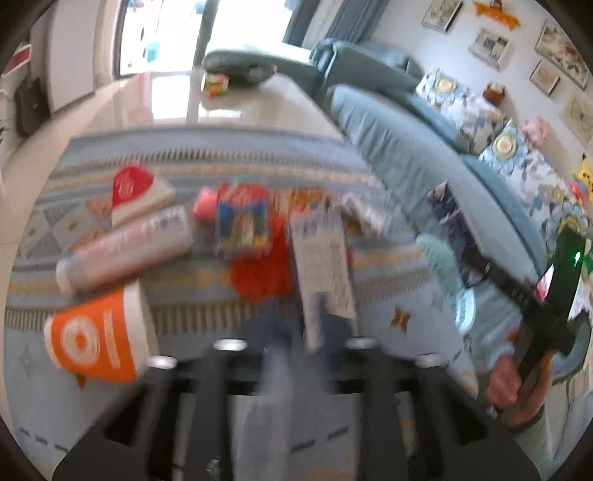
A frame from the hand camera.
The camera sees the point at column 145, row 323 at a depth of 155mm.
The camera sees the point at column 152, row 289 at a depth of 207mm.
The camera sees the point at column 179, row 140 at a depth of 359mm.
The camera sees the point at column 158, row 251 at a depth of 200mm.
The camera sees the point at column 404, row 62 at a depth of 1301mm.
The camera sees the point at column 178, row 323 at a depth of 200mm.
